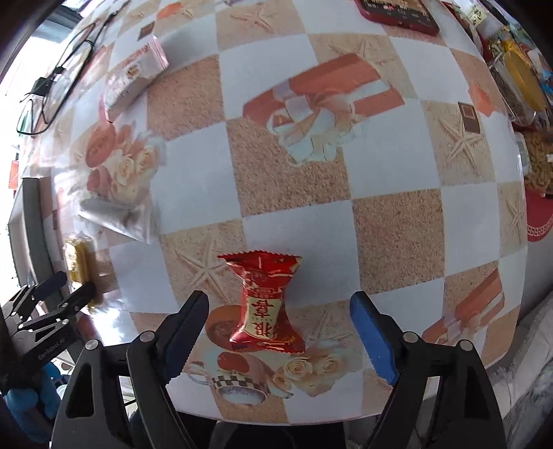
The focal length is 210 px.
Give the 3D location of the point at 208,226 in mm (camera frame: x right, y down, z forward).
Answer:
(-52, -6, 154)

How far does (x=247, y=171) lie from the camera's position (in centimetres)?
14.6

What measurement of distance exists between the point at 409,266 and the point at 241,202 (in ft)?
0.454

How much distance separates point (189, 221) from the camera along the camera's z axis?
15.5 centimetres

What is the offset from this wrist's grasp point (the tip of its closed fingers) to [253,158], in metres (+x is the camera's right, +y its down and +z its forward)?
(-0.019, -0.090, 0.015)

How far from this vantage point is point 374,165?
13.9cm

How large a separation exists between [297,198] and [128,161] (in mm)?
157

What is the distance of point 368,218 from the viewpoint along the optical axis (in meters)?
0.144

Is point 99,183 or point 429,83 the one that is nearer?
point 429,83

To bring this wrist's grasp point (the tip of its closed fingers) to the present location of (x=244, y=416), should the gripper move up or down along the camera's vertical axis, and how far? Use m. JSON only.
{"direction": "down", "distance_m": 0.185}

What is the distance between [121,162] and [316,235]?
189mm

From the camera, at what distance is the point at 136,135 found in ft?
0.486

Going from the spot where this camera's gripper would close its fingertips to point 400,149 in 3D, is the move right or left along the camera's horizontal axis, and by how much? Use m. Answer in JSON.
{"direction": "right", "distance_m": 0.091}

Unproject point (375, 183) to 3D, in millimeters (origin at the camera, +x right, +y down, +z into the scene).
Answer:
(70, -37, 140)

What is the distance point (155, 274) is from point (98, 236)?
0.092m

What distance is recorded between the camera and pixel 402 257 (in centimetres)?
14.5

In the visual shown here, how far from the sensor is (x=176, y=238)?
0.159 metres

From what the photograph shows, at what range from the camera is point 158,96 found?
0.140m

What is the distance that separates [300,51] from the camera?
12.6 cm

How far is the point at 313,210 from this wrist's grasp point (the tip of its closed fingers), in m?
0.060

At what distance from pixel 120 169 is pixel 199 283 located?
0.134 m

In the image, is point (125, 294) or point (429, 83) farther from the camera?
point (125, 294)

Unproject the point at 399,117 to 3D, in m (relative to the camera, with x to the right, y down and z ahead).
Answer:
(0.094, -0.091, 0.128)
